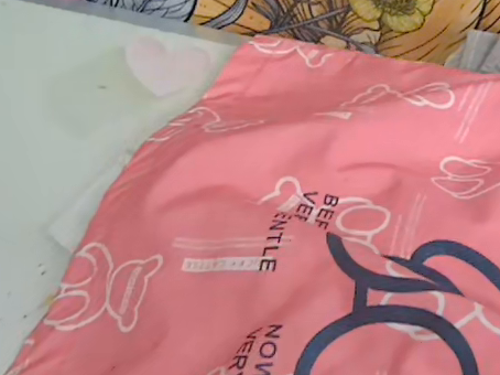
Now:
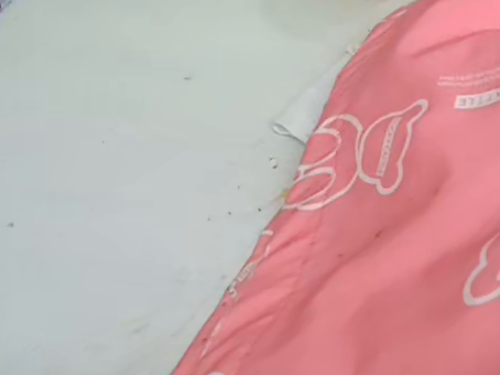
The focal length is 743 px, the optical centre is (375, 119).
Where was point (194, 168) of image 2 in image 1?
out of view
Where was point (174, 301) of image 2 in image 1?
out of view
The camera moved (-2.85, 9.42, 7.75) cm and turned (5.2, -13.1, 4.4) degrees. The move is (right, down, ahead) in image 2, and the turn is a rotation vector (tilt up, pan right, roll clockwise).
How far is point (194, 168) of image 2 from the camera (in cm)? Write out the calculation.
Same point in image 1: out of view, so can't triangulate
Estimated depth ≈ 29.9 cm
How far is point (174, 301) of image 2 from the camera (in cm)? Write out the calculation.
Same point in image 1: out of view, so can't triangulate
Estimated depth ≈ 25.3 cm
